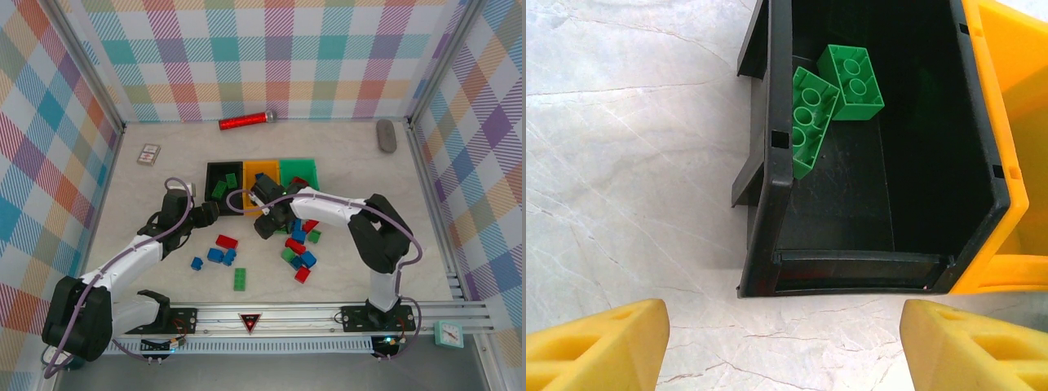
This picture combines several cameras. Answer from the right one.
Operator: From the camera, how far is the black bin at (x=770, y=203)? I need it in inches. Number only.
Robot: 4.7
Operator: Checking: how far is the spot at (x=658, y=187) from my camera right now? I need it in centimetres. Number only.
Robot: 17.6
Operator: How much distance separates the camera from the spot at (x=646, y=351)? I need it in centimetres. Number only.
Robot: 7.9
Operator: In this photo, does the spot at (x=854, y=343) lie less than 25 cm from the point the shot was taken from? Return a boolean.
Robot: true
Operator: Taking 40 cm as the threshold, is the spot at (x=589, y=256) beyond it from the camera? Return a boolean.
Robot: false
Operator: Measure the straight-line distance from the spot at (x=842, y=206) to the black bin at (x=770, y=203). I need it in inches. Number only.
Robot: 4.0
